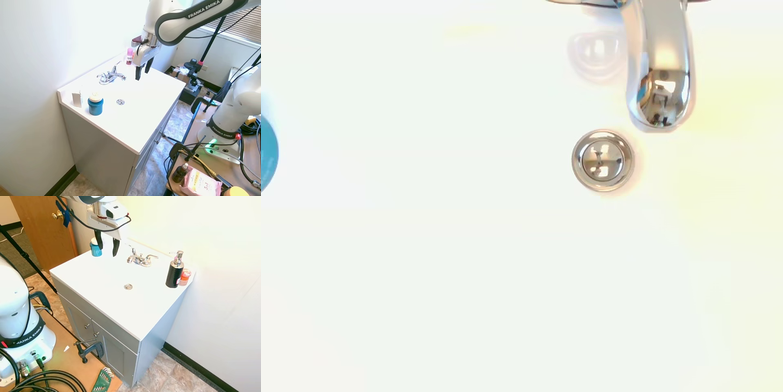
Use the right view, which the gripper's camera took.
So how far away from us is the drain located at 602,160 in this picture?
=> 462 millimetres
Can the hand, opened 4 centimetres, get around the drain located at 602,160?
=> no
